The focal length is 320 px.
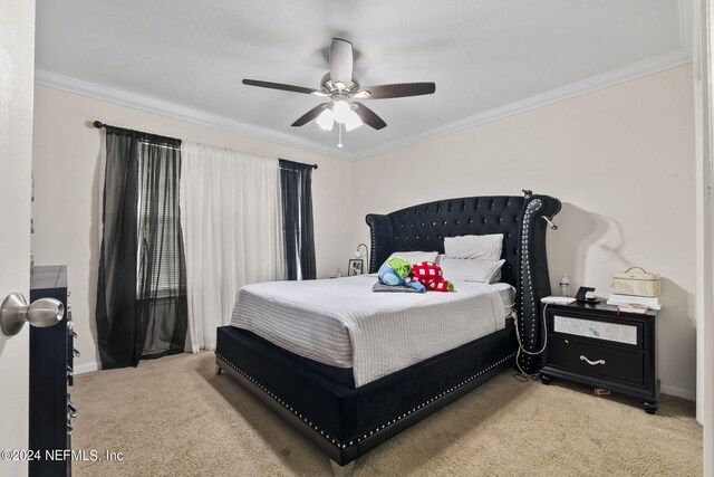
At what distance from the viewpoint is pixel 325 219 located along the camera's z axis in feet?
15.4

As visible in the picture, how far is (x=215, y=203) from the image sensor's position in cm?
359

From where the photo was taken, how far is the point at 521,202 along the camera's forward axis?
311 centimetres

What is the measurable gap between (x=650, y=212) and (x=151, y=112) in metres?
4.53

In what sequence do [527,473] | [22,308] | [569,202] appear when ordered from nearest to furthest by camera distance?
[22,308], [527,473], [569,202]

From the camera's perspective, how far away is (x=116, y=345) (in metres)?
2.91

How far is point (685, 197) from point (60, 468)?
12.4 feet

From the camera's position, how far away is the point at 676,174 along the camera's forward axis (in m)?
2.41

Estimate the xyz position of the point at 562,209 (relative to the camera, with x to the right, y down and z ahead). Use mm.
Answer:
(1879, -265, 2949)

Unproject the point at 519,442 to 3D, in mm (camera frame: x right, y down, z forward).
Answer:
(908, 1142, 1808)

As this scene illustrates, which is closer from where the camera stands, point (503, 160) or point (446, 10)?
point (446, 10)

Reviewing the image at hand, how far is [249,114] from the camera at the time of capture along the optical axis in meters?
3.54

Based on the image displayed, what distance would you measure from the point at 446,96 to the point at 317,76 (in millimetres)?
1245

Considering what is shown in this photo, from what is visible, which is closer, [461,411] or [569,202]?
[461,411]

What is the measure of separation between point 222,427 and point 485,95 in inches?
134

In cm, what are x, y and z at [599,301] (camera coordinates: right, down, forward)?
(194, 50, 258)

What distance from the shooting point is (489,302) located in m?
2.57

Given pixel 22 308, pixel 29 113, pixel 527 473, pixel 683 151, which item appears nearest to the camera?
pixel 22 308

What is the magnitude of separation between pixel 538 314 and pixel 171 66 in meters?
3.63

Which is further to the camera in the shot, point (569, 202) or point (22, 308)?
point (569, 202)

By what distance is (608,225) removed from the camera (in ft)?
8.85

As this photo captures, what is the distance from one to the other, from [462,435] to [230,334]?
1.76 meters

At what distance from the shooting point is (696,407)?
6.80 feet
